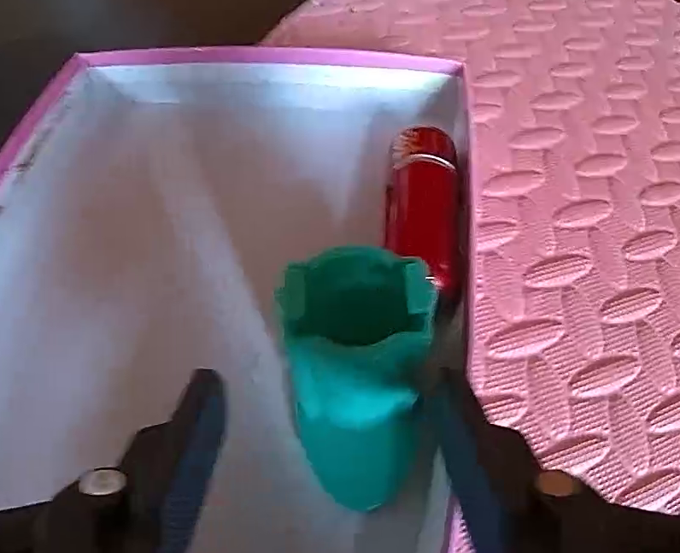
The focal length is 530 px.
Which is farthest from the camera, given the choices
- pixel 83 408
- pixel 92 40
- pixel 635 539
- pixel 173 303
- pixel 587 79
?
pixel 92 40

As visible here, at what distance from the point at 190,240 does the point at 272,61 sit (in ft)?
0.28

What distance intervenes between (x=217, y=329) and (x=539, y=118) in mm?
171

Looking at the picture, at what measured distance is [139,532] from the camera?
7.1 centimetres

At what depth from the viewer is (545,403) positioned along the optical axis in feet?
0.52

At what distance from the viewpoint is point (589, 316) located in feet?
0.57

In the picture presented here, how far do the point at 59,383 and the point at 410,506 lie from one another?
0.409 ft

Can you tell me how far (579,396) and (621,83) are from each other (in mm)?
177

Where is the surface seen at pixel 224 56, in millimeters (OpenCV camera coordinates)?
(-52, -98, 217)

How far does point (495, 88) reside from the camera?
0.781 feet

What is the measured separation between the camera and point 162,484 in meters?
0.08

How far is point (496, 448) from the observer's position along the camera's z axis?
8.4 cm

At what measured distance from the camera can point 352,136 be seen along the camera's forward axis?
218 mm

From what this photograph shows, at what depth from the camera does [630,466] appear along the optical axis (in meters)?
0.14

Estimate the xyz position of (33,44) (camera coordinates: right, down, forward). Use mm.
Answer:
(-277, -205, 381)

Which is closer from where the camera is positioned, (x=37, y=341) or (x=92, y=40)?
(x=37, y=341)

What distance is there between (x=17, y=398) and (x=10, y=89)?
0.982 feet

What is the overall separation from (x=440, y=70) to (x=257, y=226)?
99 mm

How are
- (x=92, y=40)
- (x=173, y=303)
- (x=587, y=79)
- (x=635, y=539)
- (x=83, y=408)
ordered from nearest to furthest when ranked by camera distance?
(x=635, y=539), (x=83, y=408), (x=173, y=303), (x=587, y=79), (x=92, y=40)

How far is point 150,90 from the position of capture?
0.765 feet

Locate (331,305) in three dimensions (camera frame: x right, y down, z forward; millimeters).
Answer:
(-2, 7, 118)

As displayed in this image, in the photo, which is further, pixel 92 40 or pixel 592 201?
pixel 92 40

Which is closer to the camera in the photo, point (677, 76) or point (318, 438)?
point (318, 438)
